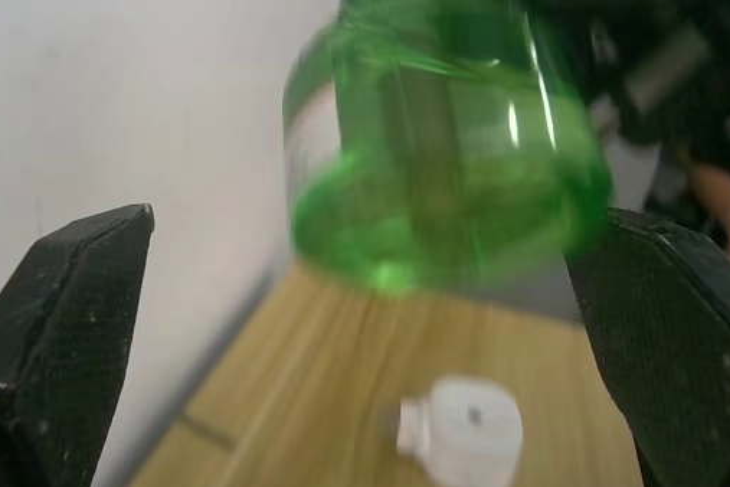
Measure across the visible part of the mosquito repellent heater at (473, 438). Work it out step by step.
Real size: about 7.6 cm
Endpoints: (401, 425), (521, 447)
Size in pixels = sqrt((521 - 401)^2 + (447 - 425)^2) = 122 px
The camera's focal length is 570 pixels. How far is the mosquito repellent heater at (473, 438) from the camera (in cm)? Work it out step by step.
Depth = focal length * real size / size in pixels = 570 * 7.6 / 122 = 35.5 cm
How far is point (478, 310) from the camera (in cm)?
51.4
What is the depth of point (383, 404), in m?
0.407
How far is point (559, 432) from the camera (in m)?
0.384
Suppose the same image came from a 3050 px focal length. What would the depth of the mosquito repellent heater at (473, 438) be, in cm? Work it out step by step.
Depth = focal length * real size / size in pixels = 3050 * 7.6 / 122 = 190.0 cm
